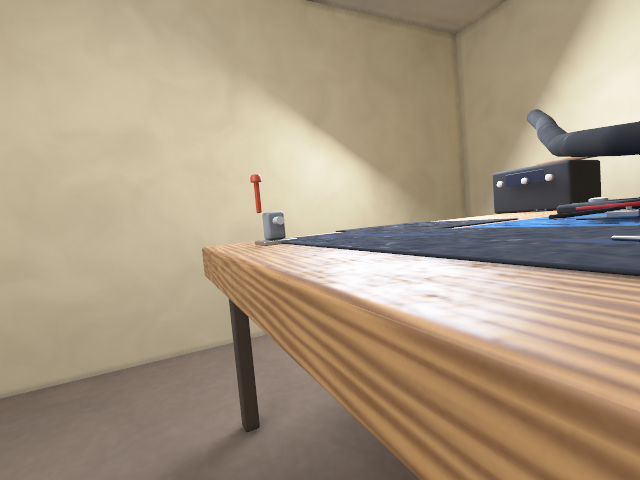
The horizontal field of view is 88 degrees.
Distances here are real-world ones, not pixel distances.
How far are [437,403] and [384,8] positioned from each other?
3.122 m

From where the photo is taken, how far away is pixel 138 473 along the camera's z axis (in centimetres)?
109.6

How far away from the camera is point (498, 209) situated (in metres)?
2.069

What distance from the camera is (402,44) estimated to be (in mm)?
2828

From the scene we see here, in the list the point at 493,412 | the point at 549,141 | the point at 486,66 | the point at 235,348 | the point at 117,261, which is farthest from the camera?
the point at 486,66

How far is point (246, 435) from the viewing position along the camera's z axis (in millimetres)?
1244

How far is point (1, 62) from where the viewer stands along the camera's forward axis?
66.89 inches

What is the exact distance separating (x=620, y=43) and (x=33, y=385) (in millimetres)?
3974

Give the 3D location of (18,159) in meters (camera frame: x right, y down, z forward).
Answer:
(-1.589, -0.424, 1.736)

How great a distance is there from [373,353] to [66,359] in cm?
223.2

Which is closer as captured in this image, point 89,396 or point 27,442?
point 27,442

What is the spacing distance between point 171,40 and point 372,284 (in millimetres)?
2352

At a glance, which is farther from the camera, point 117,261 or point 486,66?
point 486,66

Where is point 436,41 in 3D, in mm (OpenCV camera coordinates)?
(1060, -1805, 2996)

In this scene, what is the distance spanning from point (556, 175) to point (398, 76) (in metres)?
1.610

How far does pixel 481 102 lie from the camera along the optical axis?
2.934 metres

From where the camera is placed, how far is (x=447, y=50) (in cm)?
305.8

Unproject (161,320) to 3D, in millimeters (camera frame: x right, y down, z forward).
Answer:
(-987, 501, 2050)

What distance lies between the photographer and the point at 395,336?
23.1 cm

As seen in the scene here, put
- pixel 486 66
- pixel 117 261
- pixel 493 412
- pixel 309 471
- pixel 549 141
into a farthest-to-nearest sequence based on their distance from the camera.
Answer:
pixel 486 66 → pixel 117 261 → pixel 549 141 → pixel 309 471 → pixel 493 412

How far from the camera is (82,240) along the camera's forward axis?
1.865 meters

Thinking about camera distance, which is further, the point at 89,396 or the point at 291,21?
the point at 291,21

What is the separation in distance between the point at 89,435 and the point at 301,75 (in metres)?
2.417
